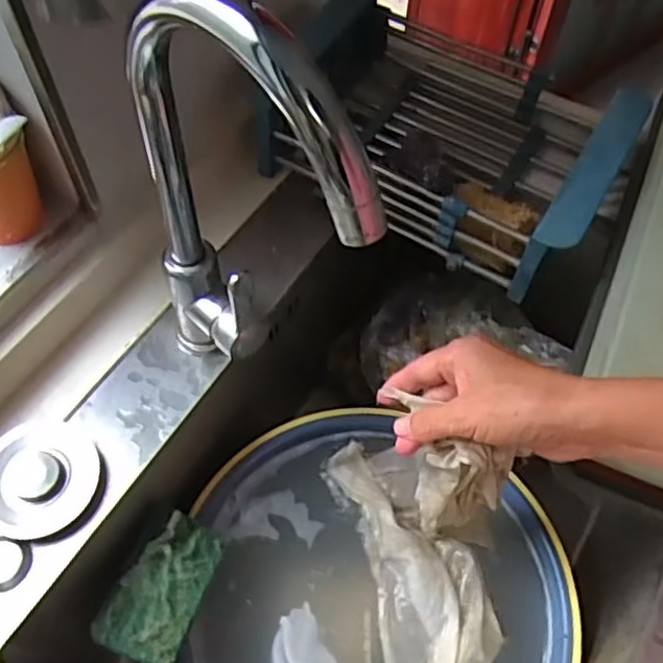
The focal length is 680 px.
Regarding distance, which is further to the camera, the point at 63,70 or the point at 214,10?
the point at 63,70

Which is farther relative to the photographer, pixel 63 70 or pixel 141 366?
pixel 141 366

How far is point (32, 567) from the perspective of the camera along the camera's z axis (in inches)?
18.57

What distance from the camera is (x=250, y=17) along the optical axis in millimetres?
267

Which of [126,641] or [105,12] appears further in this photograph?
[126,641]

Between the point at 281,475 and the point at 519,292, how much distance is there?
269 millimetres

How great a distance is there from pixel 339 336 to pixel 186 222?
0.380 m

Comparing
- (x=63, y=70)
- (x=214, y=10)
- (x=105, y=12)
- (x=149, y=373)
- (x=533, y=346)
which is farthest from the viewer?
(x=533, y=346)

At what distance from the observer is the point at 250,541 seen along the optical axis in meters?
0.592

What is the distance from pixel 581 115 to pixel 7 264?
0.532m

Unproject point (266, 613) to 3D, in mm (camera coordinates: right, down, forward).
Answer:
(-54, 233, 567)

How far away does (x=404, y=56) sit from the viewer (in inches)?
27.69

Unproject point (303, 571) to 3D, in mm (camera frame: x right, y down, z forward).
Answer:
(-24, 204, 584)

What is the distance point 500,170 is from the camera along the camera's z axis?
2.196ft

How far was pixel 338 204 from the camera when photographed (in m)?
0.285

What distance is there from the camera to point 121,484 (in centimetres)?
50.2

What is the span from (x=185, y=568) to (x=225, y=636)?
70mm

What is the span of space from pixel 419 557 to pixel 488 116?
428 millimetres

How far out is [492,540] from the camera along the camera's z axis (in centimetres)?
59.5

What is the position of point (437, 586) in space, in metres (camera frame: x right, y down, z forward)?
(0.087, 0.209, 0.567)

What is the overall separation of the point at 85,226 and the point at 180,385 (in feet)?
0.511

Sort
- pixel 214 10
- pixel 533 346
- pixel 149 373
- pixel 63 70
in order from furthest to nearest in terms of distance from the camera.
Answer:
pixel 533 346 → pixel 149 373 → pixel 63 70 → pixel 214 10

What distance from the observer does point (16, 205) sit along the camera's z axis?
494 mm
